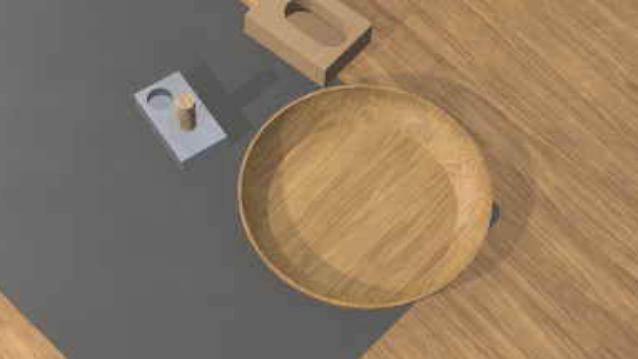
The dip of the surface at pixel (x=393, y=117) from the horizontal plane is 36°.
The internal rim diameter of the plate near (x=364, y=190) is 20.7 centimetres.
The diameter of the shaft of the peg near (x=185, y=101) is 1.6 centimetres.
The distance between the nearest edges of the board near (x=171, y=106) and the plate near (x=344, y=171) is 2.5 centimetres.
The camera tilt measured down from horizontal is 61°.
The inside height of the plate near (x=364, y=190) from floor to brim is 2.7 centimetres.
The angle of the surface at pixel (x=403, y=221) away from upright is 90°.
